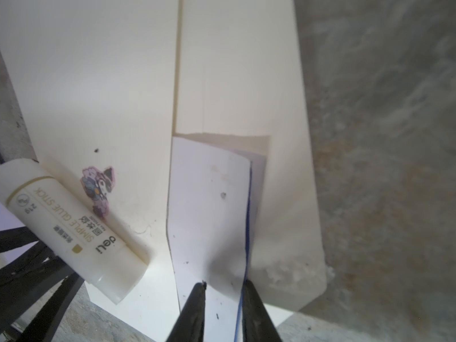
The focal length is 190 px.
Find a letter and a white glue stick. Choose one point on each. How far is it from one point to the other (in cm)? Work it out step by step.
Letter: at (210, 207), depth ≈ 8.7 cm
White glue stick: at (68, 225), depth ≈ 10.1 cm
Gap across the image ≈ 7.5 cm
Depth gap = 10.1 − 8.7 = 1.4 cm
Total distance = √(gap across the image² + depth gap²) = √(7.5² + 1.4²) = 7.6 cm
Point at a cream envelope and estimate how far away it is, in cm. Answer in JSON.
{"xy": [89, 74], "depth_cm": 8.5}
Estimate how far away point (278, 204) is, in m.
0.074
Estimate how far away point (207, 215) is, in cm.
8.9
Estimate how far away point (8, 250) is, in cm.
11.3
